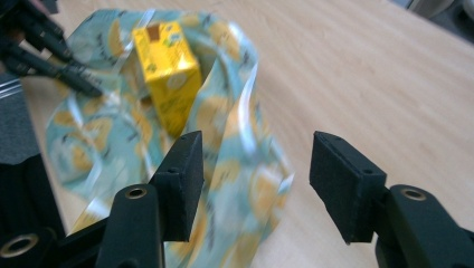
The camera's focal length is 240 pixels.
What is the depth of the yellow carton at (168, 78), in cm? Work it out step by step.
Real size ≈ 4.0 cm
Edges: (147, 85), (199, 70)
Size in the image = sqrt((199 - 147)^2 + (85 - 70)^2) = 54 px
Distance from the camera = focal length * real size / size in the image = 240 * 4.0 / 54 = 17.8 cm
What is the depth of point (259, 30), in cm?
38.7
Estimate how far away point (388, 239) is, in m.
0.066
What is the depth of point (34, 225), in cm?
26.6
